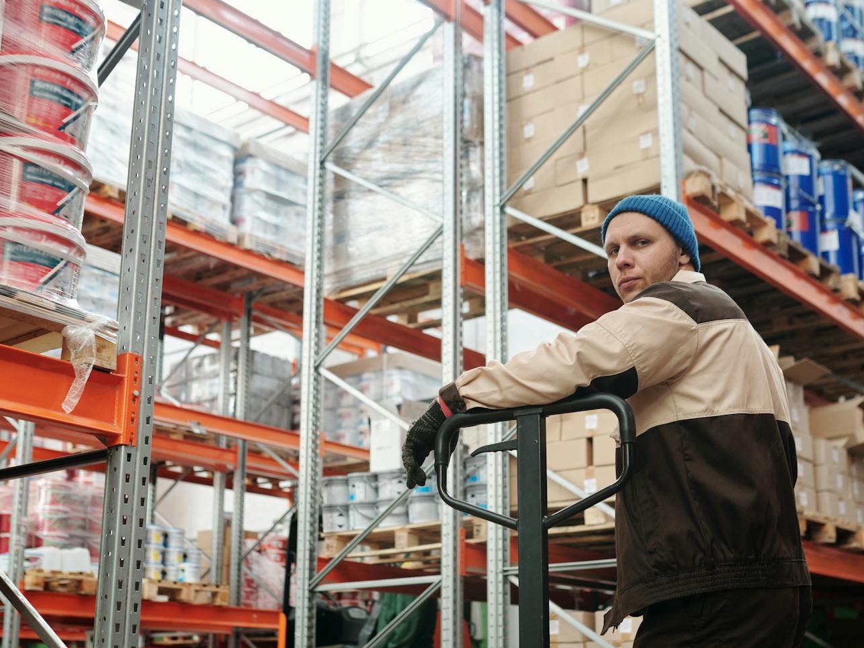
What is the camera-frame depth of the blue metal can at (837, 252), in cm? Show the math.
Opposite edges: (839, 221), (841, 274)
True span across the view ≈ 38.7 cm
Span in pixels = sqrt((841 - 839)^2 + (274 - 221)^2) = 53 px
Focal length ≈ 1090 px
Distance = focal length * true span / span in pixels = 1090 * 38.7 / 53 = 795.9 cm
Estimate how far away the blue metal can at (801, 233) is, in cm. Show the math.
Opposite edges: (814, 205), (816, 255)
True span across the view ≈ 34.7 cm
Span in pixels = sqrt((816 - 814)^2 + (255 - 205)^2) = 50 px
Distance = focal length * true span / span in pixels = 1090 * 34.7 / 50 = 756.5 cm
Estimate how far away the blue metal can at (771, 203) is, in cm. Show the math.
Opposite edges: (776, 172), (777, 228)
True span across the view ≈ 35.8 cm
Span in pixels = sqrt((777 - 776)^2 + (228 - 172)^2) = 56 px
Distance = focal length * true span / span in pixels = 1090 * 35.8 / 56 = 696.8 cm
